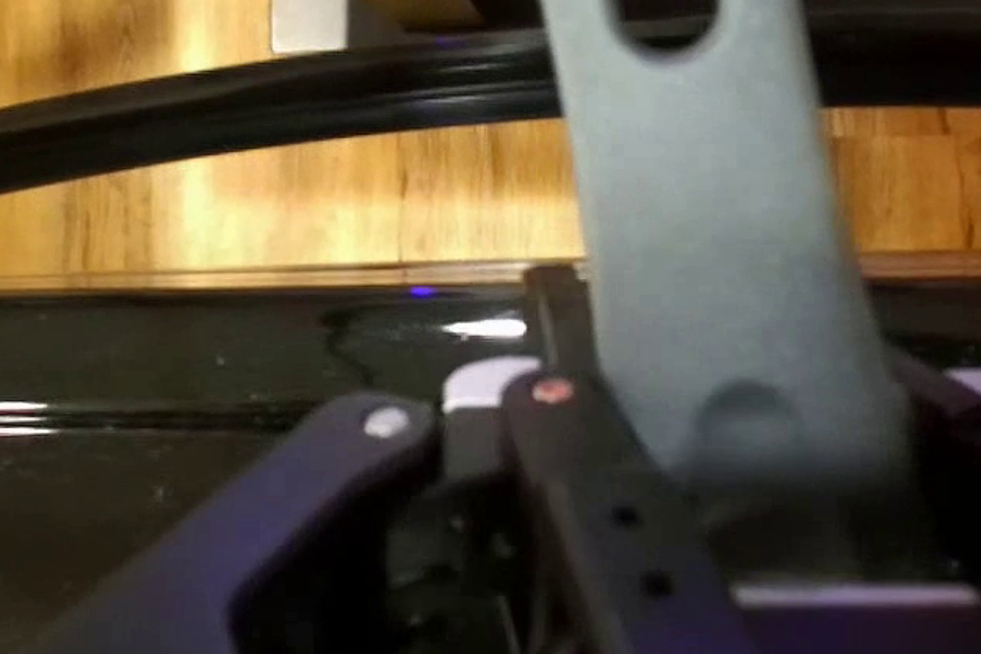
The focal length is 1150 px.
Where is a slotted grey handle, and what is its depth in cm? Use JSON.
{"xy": [735, 331], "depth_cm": 13.3}
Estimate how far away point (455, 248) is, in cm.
113.5
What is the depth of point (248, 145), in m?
0.31
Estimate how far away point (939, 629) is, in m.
0.09
